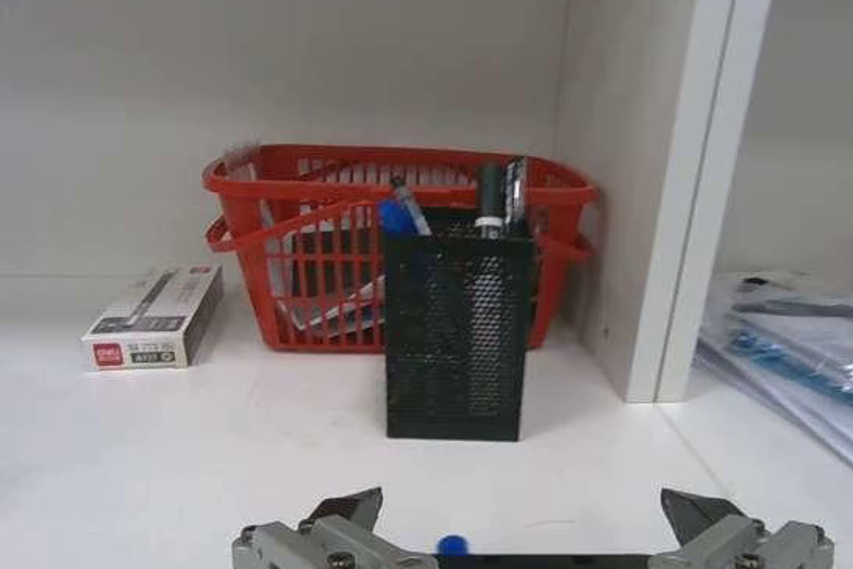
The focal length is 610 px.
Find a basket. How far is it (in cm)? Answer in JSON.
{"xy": [456, 285], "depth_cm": 29.0}
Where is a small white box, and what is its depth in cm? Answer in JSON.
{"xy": [153, 325], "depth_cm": 38.4}
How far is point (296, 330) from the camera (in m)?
0.40
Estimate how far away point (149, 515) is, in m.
0.26
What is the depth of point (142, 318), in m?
0.39
